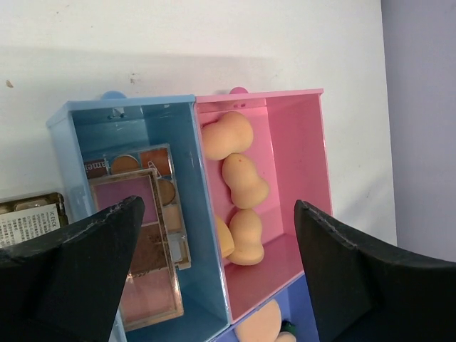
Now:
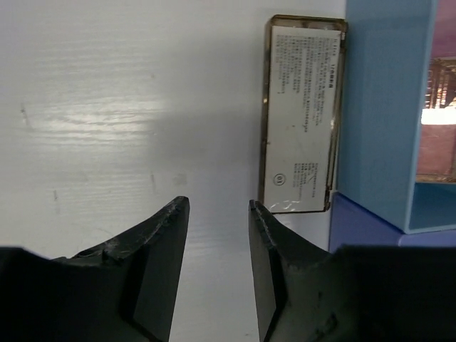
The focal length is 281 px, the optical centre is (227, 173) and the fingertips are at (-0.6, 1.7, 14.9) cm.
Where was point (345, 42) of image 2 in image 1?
[65, 210]
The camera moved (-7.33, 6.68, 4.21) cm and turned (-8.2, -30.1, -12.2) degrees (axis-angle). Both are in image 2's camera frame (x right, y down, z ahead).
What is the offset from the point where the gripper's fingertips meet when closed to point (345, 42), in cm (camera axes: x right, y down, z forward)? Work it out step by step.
Match in image 1: (65, 210)
Lens distortion: small
Without the rotation = (65, 210) rotated by (8.2, 30.1, 12.2) degrees = (228, 151)
Shift in x = 228 − 345 = -117 px
Pixels from centre = 228 − 227 = 1 px
Depth = (focal length × move right − pixels from centre × move ahead) ÷ shift = (281 × (-7.33) − 1 × 4.21) ÷ (-117) = (-2059.73 − 4.21) ÷ (-117) = -2063.94 ÷ (-117) = 17.6 cm
Right of the camera = (x − centre x) × depth ÷ focal length = (345 − 227) × 17.6 ÷ 281 = 7.4 cm
Down from the camera = (y − centre y) × depth ÷ focal length = (42 − 173) × 17.6 ÷ 281 = -8.2 cm
From the fingertips = (right, down, depth) − fingertips = (7.4, -8.2, 17.6) − (-0.6, 1.7, 14.9) = (8.0, -9.9, 2.7) cm
Between the fingers? no
